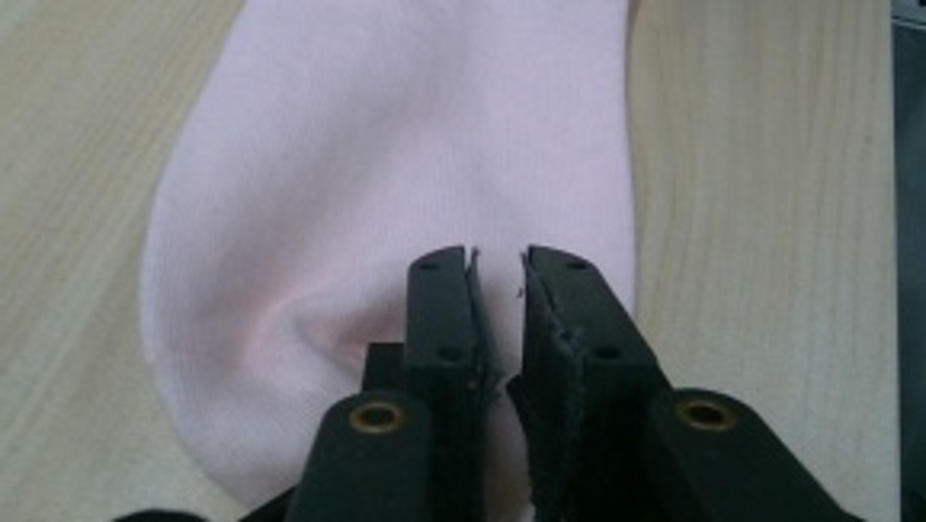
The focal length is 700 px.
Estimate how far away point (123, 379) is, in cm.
11.4
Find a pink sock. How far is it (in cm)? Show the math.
Pixel: (405, 126)
Edges: (168, 170), (632, 200)
Span in pixels = sqrt((632 - 168)^2 + (200 - 170)^2) = 465 px
True span: about 8.9 cm
Distance = focal length * true span / span in pixels = 700 * 8.9 / 465 = 13.4 cm
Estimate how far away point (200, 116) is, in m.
0.137
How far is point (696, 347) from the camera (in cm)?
12.3
